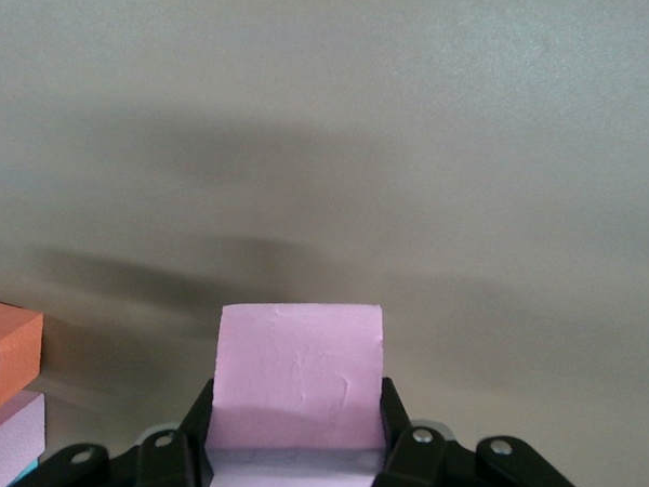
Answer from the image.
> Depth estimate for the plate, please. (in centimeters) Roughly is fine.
no plate in view
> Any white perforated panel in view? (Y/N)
N
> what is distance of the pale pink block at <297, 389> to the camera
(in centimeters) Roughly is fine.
13 centimetres
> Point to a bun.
bun not visible
